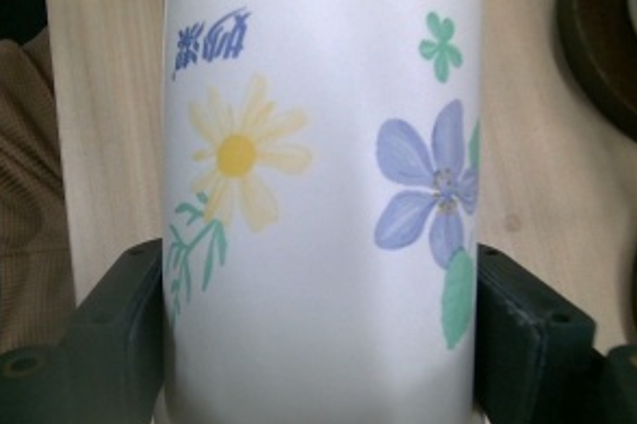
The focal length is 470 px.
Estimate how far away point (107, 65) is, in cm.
17.2
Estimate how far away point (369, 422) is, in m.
0.055
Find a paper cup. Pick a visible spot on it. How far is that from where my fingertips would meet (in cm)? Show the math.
Where the fingertips would meet: at (305, 269), depth ≈ 11.2 cm
Paper cup: at (317, 409), depth ≈ 5.5 cm
Ahead = object depth - fingertip depth = 5.5 - 11.2 = -5.7 cm
Right of the fingertips ≈ -0.3 cm
Down from the fingertips ≈ 1.3 cm
Straight-line distance = √(ahead² + right² + down²) = √((-5.7)² + (-0.3)² + 1.3²) = 5.9 cm
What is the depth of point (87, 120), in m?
0.169
